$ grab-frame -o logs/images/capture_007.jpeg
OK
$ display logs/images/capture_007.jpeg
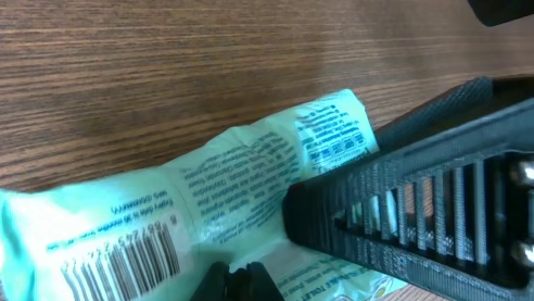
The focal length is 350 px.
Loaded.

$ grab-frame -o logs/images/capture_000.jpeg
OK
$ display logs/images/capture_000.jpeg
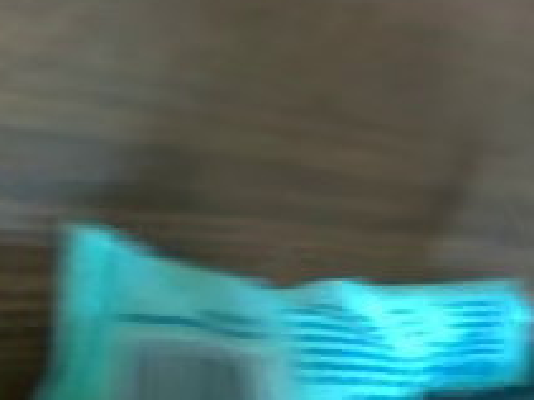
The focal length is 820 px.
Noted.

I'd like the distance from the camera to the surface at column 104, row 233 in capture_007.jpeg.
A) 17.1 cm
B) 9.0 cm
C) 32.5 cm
B
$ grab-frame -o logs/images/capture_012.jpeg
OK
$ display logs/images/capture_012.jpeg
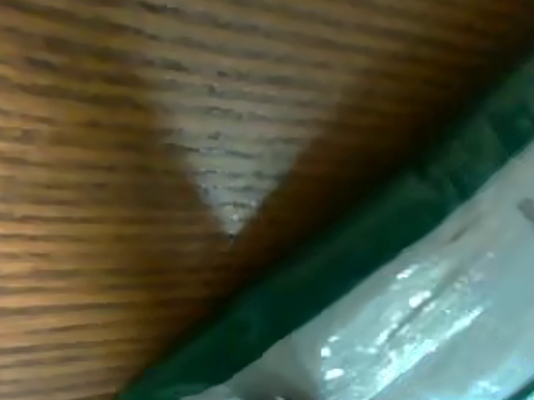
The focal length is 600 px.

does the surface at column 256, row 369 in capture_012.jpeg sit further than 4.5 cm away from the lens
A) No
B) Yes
B
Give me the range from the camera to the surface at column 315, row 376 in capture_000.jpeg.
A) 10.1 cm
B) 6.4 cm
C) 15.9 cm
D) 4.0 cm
C
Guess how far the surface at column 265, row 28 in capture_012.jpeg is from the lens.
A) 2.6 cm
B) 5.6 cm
B
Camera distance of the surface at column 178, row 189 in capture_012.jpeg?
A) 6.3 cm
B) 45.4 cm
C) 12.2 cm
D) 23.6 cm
A
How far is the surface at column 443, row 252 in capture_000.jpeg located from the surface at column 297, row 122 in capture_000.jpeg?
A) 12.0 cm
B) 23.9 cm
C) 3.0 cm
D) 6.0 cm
D
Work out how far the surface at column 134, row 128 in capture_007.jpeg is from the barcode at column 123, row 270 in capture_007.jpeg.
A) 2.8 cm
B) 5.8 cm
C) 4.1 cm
C
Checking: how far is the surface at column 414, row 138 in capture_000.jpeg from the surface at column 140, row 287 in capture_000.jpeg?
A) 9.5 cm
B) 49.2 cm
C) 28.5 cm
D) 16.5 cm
A
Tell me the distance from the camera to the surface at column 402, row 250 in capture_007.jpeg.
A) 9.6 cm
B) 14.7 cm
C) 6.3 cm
A
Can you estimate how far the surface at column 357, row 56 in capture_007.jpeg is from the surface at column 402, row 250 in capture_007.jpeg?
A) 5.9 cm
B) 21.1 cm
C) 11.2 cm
C
